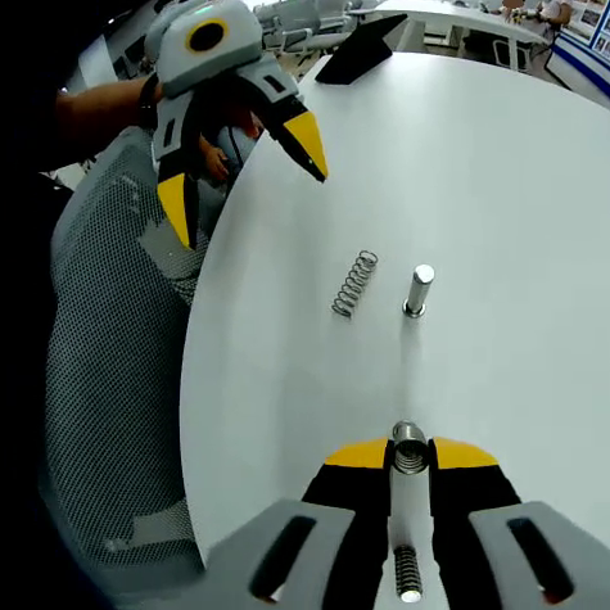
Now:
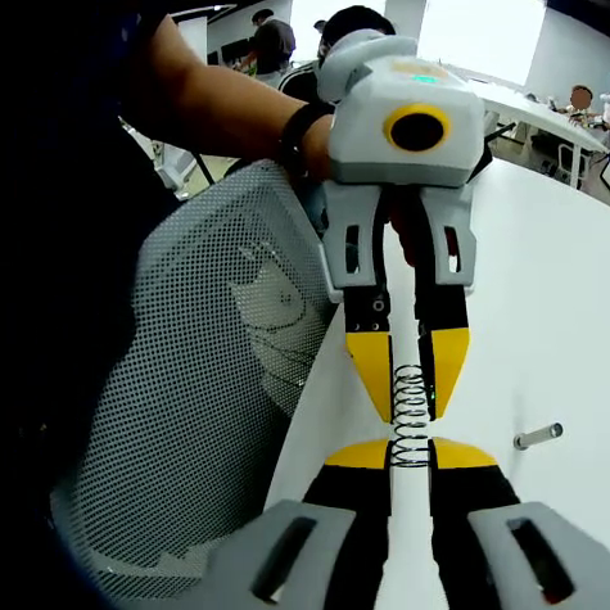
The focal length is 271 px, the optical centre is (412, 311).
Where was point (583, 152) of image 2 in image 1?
[520, 45]
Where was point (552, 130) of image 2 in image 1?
[483, 28]
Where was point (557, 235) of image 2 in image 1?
[463, 100]
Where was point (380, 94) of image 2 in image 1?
moved
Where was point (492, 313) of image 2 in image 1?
[370, 179]
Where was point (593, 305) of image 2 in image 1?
[510, 155]
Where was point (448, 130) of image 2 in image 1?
moved
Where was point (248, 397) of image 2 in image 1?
[154, 330]
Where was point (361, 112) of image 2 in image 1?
moved
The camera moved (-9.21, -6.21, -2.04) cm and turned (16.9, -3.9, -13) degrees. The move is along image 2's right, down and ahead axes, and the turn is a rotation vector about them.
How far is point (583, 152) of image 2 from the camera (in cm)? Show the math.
In image 1: (520, 45)
Lens distortion: too large to triangulate
Depth by eye ≈ 159.7 cm
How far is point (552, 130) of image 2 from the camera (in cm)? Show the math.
In image 1: (483, 28)
Lens distortion: too large to triangulate
Depth by eye ≈ 141.7 cm
